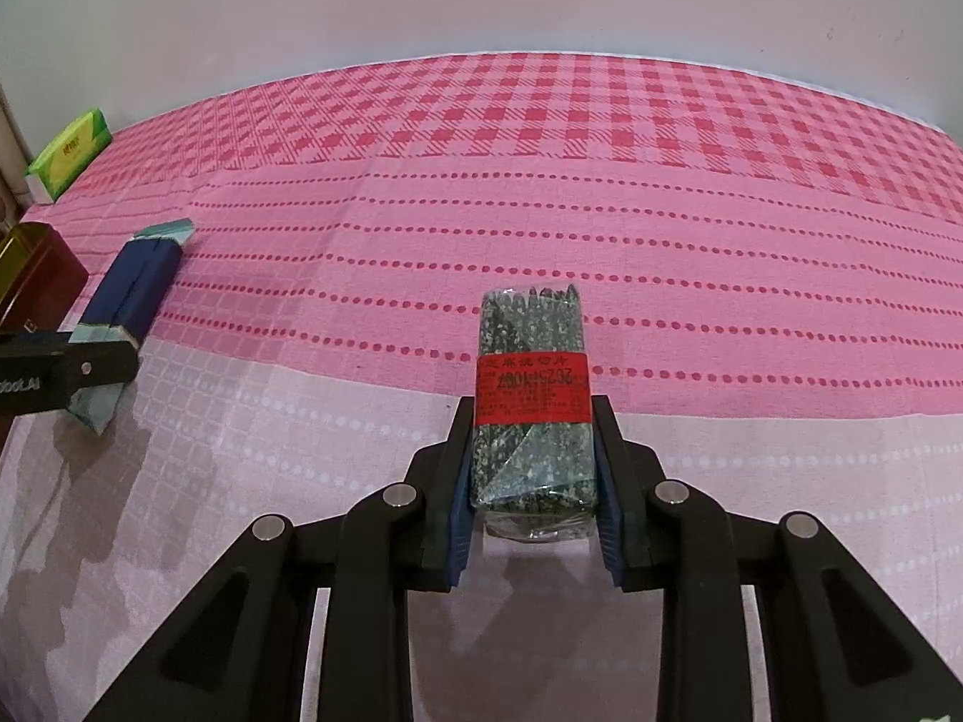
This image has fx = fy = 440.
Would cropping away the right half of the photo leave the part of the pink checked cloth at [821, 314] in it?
No.
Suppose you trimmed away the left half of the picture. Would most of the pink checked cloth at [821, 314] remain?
Yes.
